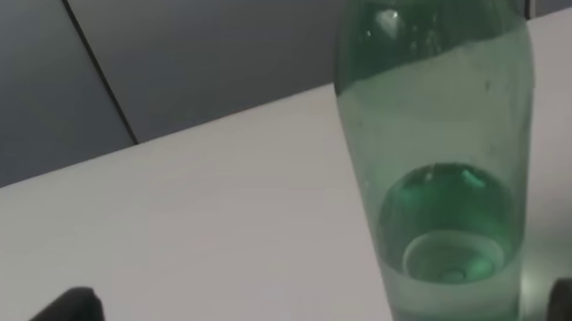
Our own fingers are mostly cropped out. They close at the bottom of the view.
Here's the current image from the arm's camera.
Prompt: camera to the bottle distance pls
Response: 7.5 inches

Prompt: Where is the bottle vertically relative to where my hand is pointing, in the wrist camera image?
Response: 0.8 inches up

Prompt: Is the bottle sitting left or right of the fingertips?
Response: right

